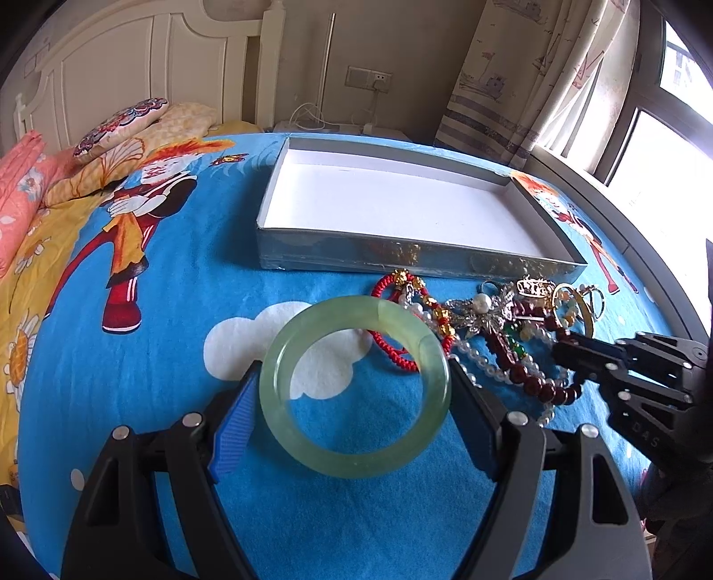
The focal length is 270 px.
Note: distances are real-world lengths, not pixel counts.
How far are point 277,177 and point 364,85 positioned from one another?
95.4 cm

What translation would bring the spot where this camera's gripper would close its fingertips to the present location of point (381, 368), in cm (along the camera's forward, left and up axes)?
(0.7, -1.4, -0.4)

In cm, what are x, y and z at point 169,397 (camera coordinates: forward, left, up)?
(10.5, 9.1, -5.1)

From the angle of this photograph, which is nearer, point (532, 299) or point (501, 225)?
point (532, 299)

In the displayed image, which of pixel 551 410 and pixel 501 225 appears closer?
pixel 551 410

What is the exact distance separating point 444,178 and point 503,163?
0.502 m

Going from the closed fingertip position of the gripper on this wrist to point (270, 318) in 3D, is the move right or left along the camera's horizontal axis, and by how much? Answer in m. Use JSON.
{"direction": "left", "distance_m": 0.047}

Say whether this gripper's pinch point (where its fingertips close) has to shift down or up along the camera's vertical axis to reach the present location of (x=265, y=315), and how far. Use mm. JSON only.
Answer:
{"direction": "up", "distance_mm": 23}

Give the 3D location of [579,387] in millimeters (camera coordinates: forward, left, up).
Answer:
(123, -142, -59)

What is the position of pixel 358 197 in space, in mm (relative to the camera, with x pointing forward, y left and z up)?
(239, -3, 87)

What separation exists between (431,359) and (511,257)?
4.88 inches

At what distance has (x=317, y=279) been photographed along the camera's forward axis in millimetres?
169

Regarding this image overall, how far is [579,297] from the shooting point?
188 mm

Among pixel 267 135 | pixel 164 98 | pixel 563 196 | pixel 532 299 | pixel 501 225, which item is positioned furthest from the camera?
pixel 164 98

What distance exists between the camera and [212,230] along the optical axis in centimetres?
18.5

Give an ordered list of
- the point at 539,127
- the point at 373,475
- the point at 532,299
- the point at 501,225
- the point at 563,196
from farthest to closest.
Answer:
the point at 539,127, the point at 563,196, the point at 501,225, the point at 532,299, the point at 373,475

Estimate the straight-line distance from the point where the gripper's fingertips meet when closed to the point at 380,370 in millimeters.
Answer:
16

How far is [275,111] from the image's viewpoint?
2.785 feet

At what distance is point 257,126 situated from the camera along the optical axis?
2.683 ft

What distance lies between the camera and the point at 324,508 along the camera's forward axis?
0.291 feet

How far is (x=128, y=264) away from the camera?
15.0cm

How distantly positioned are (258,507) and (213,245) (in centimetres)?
16.5

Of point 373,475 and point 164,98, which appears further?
point 164,98

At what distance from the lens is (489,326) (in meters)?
0.147

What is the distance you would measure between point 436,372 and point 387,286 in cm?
8.0

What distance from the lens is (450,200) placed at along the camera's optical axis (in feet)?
0.891

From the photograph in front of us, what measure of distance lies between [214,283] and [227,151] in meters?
0.231
